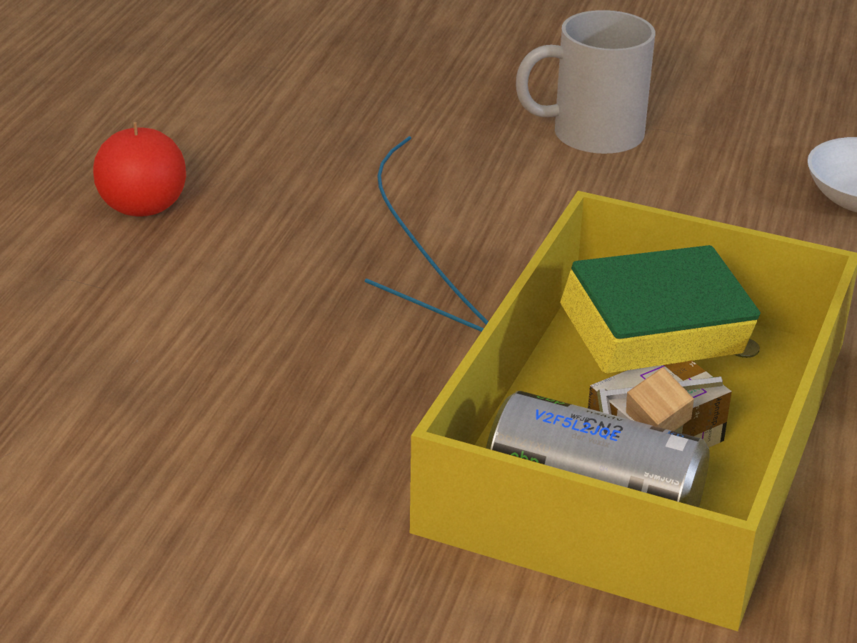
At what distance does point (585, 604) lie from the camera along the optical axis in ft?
3.074

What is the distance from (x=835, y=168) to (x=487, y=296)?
1.097 ft

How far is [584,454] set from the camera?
95.0 centimetres

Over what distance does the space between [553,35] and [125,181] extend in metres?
0.497

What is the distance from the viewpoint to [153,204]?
1.244m

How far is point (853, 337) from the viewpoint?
1.156 m

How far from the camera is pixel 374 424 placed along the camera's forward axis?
1067 mm

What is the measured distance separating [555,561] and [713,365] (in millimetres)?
237

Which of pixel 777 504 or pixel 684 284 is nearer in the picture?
pixel 777 504

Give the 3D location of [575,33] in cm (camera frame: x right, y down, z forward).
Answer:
(12.3, -24.0, 137.2)

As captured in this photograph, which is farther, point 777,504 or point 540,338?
point 540,338

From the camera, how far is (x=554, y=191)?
1.313m

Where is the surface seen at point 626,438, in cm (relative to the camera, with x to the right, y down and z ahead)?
(11.4, 6.7, 95.1)

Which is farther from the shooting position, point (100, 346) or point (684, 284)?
point (100, 346)

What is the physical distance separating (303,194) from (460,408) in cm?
36.1

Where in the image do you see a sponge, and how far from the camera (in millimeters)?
(658, 308), 1033 millimeters

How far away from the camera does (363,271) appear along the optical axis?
1214 millimetres

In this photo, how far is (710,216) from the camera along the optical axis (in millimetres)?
1286
